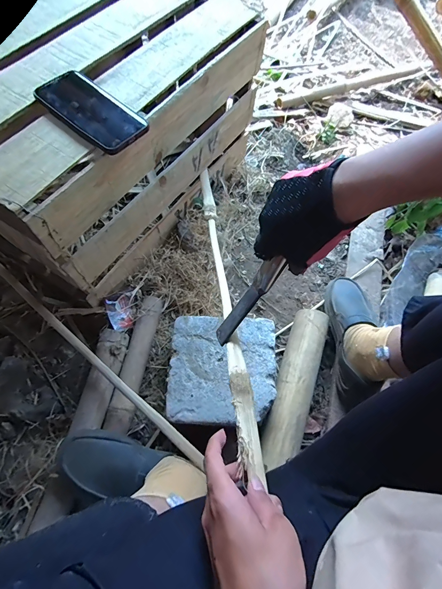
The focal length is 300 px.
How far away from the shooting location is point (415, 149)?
248 mm

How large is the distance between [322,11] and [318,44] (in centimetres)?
12.6

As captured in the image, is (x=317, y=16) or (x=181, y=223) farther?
(x=317, y=16)

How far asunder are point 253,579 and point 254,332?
39.7cm

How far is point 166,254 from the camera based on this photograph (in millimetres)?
710

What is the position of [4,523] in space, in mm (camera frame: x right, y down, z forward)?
(-357, 377, 502)

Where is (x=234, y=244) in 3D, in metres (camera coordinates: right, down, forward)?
(0.033, -0.127, 0.776)

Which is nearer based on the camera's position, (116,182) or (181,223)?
(116,182)

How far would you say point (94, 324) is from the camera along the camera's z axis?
0.694m

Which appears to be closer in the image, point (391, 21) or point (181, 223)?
point (181, 223)

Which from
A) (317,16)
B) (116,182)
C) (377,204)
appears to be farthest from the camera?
(317,16)

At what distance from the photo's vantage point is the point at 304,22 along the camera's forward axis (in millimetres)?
1221

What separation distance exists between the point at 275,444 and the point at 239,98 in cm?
71.8

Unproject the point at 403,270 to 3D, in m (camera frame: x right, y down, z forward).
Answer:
(0.423, -0.055, 0.706)

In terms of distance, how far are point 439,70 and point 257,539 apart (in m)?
1.374

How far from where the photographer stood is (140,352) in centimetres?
62.4

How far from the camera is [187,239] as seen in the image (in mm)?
719

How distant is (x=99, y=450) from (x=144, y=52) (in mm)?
656

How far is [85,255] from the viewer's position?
20.99 inches

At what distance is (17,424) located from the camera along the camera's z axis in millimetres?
599

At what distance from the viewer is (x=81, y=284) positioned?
55.4 cm

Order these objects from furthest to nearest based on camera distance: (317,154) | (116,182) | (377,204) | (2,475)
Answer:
(317,154) → (2,475) → (116,182) → (377,204)

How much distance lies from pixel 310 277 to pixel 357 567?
60.5 centimetres
